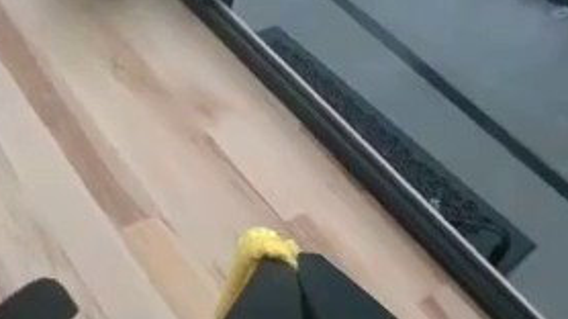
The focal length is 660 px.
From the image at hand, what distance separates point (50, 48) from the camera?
0.65 m

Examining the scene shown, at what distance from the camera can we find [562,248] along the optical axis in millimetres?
1953

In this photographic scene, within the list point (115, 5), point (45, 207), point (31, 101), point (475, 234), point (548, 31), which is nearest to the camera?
point (45, 207)

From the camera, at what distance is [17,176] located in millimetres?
528

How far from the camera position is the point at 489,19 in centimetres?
279.4

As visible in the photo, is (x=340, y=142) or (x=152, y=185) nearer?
(x=152, y=185)

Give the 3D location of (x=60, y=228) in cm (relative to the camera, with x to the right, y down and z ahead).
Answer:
(-17.7, 5.4, 50.5)

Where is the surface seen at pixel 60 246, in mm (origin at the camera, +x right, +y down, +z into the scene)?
(-173, 67, 495)

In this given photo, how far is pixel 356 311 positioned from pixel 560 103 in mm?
2605

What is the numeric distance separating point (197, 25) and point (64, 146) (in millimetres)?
239

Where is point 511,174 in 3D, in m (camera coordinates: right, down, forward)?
(0.696, 0.048, 2.126)

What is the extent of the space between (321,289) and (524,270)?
1886 mm

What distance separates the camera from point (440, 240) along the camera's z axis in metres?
0.59

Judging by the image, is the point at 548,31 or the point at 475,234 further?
the point at 548,31

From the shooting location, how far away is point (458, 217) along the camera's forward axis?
0.99m

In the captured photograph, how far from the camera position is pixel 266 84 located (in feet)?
2.27

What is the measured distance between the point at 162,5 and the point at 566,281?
4.992 feet

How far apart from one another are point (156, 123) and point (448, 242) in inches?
11.12

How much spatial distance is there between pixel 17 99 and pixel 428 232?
0.39 metres

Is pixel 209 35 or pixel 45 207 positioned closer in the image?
pixel 45 207

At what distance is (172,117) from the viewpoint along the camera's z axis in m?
0.62

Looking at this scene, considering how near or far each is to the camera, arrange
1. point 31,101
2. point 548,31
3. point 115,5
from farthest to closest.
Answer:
point 548,31 > point 115,5 > point 31,101

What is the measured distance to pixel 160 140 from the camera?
60.1 centimetres
